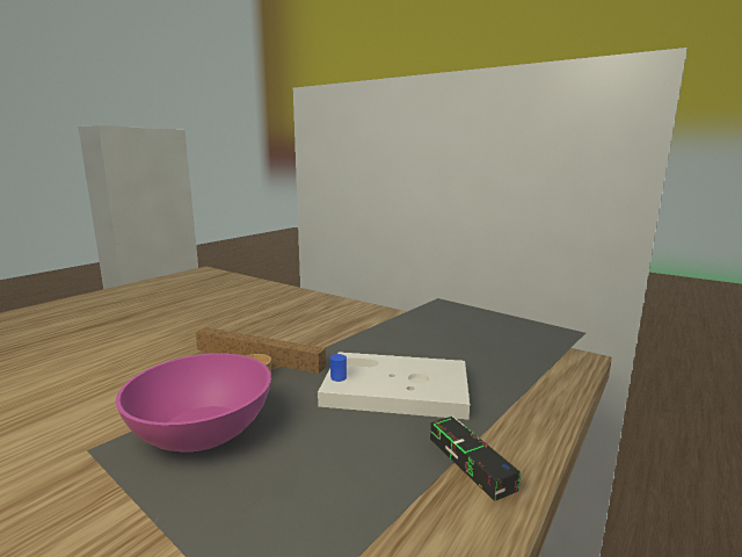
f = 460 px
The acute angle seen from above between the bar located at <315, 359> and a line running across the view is 21 degrees.
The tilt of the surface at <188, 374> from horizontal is 67 degrees.
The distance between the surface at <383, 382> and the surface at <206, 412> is 16cm.
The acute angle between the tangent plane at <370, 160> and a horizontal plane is 90 degrees.
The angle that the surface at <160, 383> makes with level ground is 67 degrees.
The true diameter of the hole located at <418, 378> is 2cm.
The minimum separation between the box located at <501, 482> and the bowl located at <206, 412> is 14cm.
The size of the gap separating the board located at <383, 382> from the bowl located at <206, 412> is 5cm.
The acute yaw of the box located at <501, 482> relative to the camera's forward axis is 27 degrees.
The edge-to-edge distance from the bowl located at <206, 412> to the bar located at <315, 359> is 7cm.
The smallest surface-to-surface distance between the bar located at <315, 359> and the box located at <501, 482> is 16cm.
